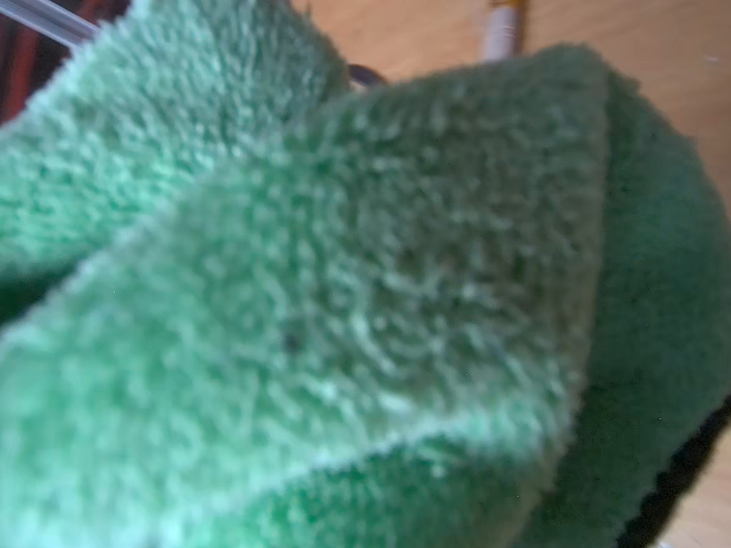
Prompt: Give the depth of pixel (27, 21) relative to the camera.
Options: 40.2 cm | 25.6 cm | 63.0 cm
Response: 63.0 cm

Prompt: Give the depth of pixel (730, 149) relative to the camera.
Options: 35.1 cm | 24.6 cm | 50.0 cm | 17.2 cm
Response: 24.6 cm

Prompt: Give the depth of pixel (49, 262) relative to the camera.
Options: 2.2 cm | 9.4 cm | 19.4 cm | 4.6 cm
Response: 4.6 cm

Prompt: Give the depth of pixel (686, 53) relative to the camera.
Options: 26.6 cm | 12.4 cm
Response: 26.6 cm

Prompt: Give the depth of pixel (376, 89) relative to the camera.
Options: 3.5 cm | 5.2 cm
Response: 5.2 cm

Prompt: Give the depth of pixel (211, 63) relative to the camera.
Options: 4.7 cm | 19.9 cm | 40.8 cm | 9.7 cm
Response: 4.7 cm

